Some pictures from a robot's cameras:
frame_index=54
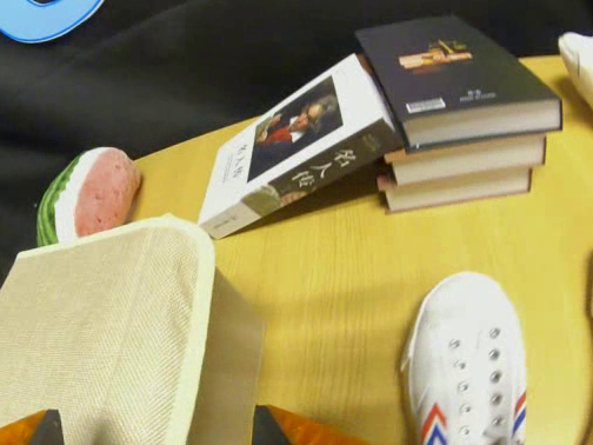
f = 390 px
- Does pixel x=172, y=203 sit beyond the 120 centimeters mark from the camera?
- No
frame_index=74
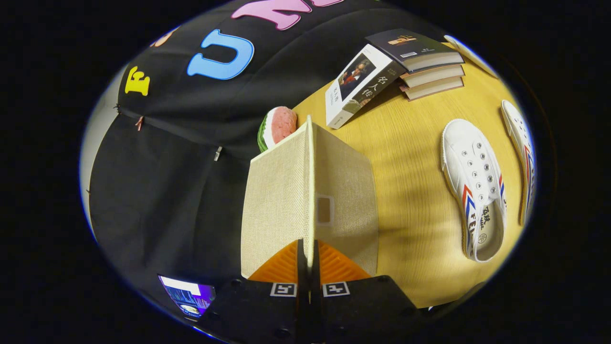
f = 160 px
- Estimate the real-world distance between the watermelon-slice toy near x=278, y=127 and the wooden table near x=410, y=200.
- 47.4 centimeters
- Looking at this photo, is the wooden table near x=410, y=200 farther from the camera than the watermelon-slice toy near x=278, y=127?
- No
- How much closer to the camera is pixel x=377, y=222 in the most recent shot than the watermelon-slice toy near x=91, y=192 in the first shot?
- 25.2 centimeters
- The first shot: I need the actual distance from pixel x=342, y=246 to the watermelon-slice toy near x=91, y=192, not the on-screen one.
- 38.4 centimeters
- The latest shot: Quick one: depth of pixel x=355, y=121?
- 38.2 centimeters
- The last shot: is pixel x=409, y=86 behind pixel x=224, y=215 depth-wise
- No
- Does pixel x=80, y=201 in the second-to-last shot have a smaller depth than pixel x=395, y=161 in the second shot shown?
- No
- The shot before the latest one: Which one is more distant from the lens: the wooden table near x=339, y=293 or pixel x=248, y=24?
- Pixel x=248, y=24
